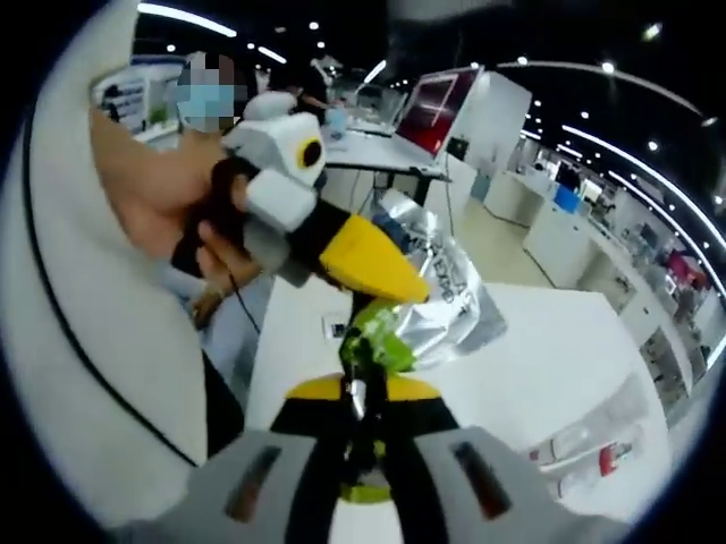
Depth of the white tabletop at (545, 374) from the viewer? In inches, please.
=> The depth is 11.8 in.
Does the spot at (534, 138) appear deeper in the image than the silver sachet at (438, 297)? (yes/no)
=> yes
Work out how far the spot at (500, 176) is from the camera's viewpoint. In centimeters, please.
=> It's roughly 296.0 cm from the lens.
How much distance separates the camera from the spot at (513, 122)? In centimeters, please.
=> About 304.8 cm from the camera.
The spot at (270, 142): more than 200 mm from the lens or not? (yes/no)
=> no
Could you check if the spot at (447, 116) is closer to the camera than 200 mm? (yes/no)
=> no
